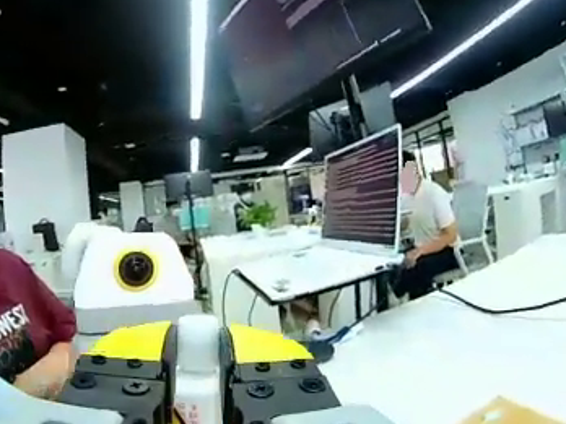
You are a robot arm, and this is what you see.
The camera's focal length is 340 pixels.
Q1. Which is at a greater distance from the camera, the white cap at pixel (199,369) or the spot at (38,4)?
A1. spot at (38,4)

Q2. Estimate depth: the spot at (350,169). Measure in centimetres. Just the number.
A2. 78.9

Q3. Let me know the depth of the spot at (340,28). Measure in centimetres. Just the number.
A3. 61.8

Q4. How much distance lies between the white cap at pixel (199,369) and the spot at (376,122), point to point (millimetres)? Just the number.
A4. 1944

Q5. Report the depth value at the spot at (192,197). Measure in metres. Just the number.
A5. 4.064

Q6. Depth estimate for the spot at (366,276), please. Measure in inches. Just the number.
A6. 22.8

